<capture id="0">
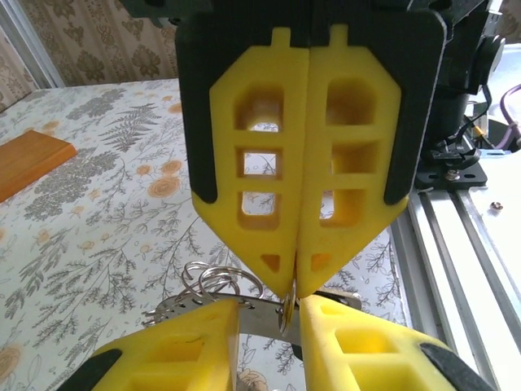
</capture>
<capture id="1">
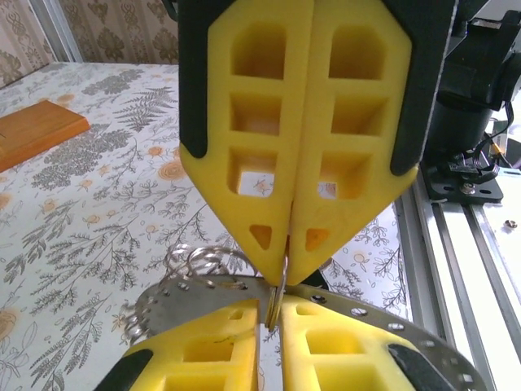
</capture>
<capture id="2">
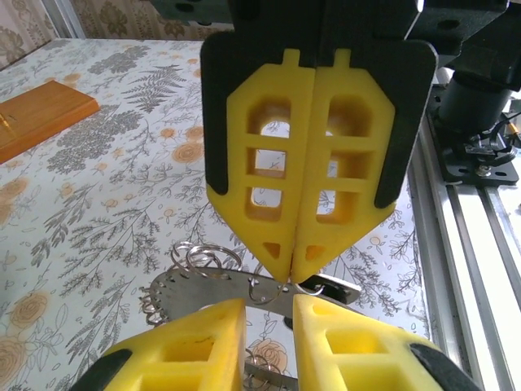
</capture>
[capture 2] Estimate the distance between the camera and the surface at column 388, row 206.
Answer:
Around 8.2 cm
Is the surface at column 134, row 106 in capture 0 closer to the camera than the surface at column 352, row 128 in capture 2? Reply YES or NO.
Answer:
NO
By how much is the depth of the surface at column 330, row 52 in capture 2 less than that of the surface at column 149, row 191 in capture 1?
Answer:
29.4 cm
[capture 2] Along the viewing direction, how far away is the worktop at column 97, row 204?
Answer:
Around 33.7 cm
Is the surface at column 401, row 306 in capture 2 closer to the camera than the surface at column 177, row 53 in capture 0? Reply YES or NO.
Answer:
NO
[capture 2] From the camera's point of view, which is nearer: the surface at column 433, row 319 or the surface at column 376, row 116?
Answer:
The surface at column 376, row 116
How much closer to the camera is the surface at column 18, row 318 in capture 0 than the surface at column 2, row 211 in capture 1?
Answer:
6.8 cm
